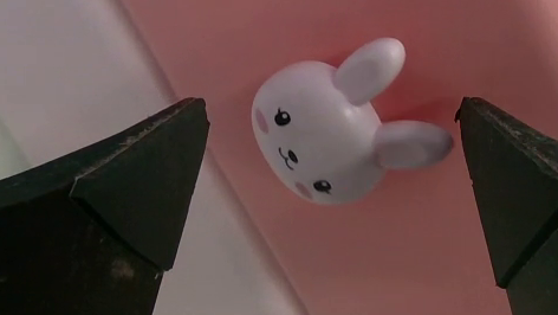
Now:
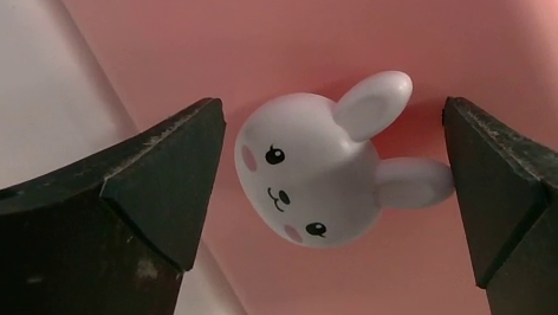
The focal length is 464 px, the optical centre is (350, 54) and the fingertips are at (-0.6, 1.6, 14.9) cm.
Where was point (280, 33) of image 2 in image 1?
[290, 11]
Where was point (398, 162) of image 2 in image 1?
[398, 124]
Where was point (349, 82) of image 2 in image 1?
[351, 49]
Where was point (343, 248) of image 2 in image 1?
[350, 204]
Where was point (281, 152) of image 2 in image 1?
[287, 114]
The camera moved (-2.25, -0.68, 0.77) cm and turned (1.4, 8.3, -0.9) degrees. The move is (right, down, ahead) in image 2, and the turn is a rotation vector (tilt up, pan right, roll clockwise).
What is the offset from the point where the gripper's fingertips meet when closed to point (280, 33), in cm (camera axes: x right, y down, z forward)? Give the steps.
In image 1: (290, 11)
Lens distortion: small
Without the rotation = (290, 11) rotated by (-1.4, -8.3, 0.9) degrees = (221, 20)
Shift in x = 221 - 280 = -59 px
Pixels from centre = 221 - 350 = -129 px
Depth = (focal length × move right - pixels from centre × move ahead) / shift = (464 × (-2.25) - (-129) × 0.77) / (-59) = (-1044 - (-99.33)) / (-59) = -944.67 / (-59) = 16.0 cm
Right of the camera = (x - centre x) × depth / focal length = (280 - 350) × 16.0 / 464 = -2.4 cm
Down from the camera = (y - centre y) × depth / focal length = (33 - 54) × 16.0 / 464 = -0.7 cm
From the fingertips = (right, down, depth) - fingertips = (-2.4, -0.7, 16.0) - (-0.6, 1.6, 14.9) = (-1.8, -2.3, 1.1) cm
Between the fingers? no
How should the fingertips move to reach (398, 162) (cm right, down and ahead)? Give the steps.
In image 1: (398, 124)
Lens distortion: small
Without the rotation = (398, 124) rotated by (-1.4, -8.3, 0.9) degrees = (329, 136)
Shift in x = 329 - 398 = -69 px
Pixels from centre = 329 - 350 = -21 px
Depth = (focal length × move right - pixels from centre × move ahead) / shift = (464 × (-2.25) - (-21) × 0.77) / (-69) = (-1044 - (-16.17)) / (-69) = -1027.83 / (-69) = 14.9 cm
Right of the camera = (x - centre x) × depth / focal length = (398 - 350) × 14.9 / 464 = 1.5 cm
Down from the camera = (y - centre y) × depth / focal length = (162 - 54) × 14.9 / 464 = 3.5 cm
From the fingertips = (right, down, depth) - fingertips = (1.5, 3.5, 14.9) - (-0.6, 1.6, 14.9) = (2.1, 1.9, 0.0) cm
Between the fingers? maybe
